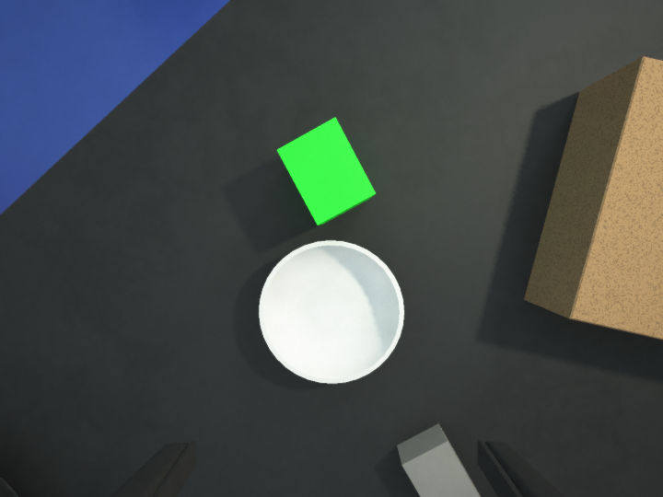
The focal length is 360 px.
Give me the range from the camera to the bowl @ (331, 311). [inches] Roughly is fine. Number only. 10
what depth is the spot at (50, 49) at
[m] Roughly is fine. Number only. 1.13
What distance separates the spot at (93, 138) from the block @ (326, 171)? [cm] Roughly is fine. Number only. 18
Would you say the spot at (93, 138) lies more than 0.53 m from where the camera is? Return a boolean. False
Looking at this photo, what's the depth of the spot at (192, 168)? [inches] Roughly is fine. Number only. 10
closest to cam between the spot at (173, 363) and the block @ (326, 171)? block @ (326, 171)
